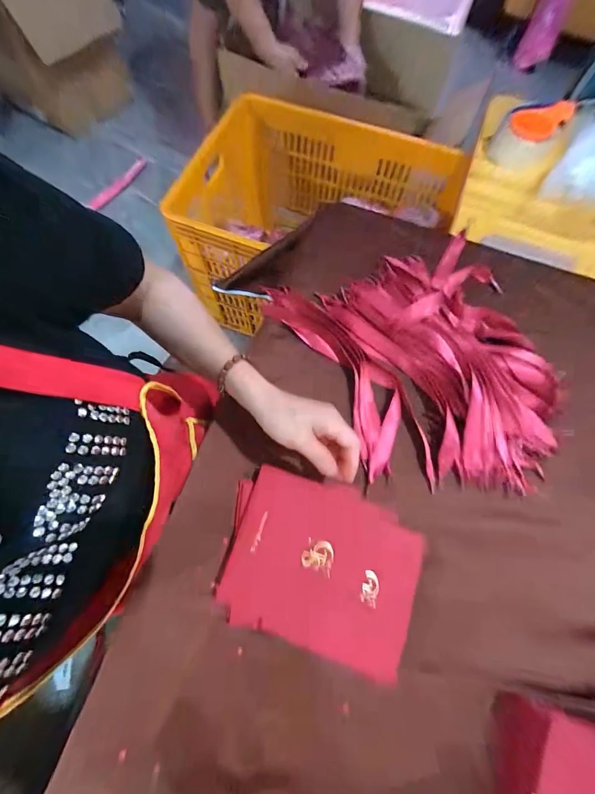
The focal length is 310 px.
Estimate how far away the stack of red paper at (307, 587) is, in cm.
33.4
